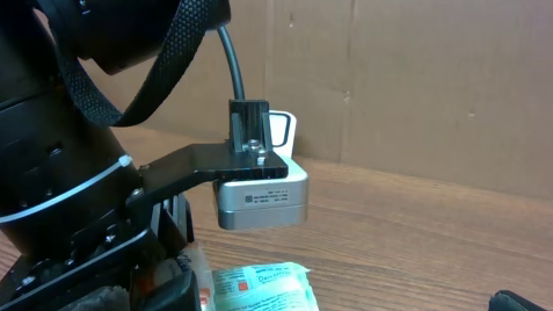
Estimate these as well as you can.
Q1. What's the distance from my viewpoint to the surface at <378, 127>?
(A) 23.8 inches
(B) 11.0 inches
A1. (A)

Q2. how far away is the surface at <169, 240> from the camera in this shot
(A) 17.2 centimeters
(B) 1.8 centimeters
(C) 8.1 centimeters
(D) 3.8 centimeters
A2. (A)

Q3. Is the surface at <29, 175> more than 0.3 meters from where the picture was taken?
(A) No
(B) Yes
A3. (A)

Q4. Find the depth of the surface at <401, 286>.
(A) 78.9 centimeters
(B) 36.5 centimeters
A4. (B)

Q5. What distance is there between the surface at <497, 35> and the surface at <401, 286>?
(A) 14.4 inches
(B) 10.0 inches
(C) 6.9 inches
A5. (A)

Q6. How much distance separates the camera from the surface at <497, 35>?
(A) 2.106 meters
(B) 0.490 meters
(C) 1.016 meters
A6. (B)

